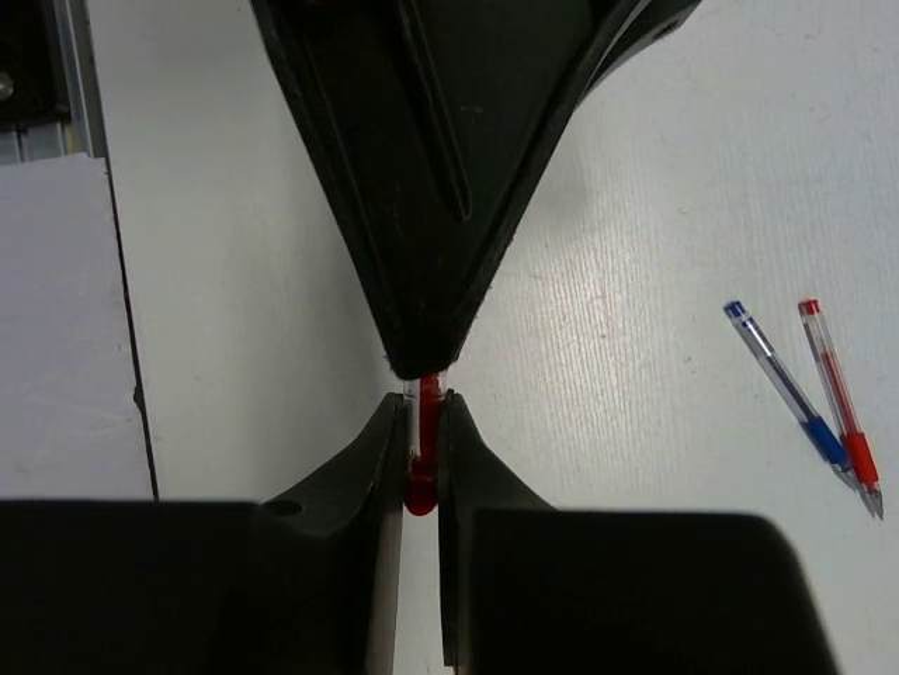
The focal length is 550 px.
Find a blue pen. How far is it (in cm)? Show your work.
Location: (816, 428)
Edge pixels: (729, 304), (857, 486)
Size in the image = √((857 - 729)² + (486 - 304)²) = 223 px
Physical size ≈ 13.4 cm
Depth = focal length × physical size / size in the image = 550 × 13.4 / 223 = 33.0 cm
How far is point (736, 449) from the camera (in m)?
0.333
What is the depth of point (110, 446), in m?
0.349
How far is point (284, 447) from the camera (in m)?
0.346
